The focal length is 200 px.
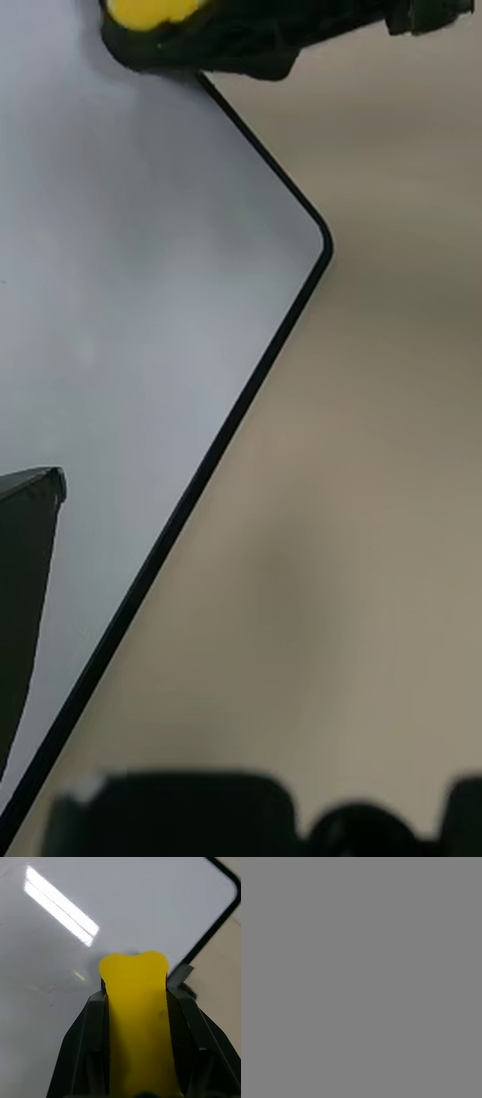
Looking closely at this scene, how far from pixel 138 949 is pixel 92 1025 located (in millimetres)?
63

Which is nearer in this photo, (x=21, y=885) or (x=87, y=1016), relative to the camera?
(x=87, y=1016)

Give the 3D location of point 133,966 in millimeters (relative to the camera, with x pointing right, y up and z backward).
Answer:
(6, 5, -95)

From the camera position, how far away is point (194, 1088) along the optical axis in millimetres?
66

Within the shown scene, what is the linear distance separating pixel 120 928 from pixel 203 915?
4.9cm

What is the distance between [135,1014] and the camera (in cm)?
8.7

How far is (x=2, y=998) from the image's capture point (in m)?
0.10

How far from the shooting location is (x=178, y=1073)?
74 millimetres

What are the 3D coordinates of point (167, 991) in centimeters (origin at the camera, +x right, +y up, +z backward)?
(2.1, -0.6, -8.9)

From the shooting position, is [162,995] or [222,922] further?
[222,922]

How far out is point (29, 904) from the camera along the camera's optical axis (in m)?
0.11

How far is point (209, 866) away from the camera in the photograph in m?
0.12

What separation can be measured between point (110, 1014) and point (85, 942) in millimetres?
49

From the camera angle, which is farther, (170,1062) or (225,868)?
(225,868)

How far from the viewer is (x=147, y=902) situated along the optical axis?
118 mm

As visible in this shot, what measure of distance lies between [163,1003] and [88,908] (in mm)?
71

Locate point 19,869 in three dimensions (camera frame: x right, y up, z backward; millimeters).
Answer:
(-59, 64, -114)

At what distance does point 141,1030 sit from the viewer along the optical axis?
0.08 m

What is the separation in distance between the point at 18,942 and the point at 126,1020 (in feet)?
0.25

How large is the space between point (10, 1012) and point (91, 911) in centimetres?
7.2

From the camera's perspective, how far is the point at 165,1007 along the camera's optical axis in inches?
3.47
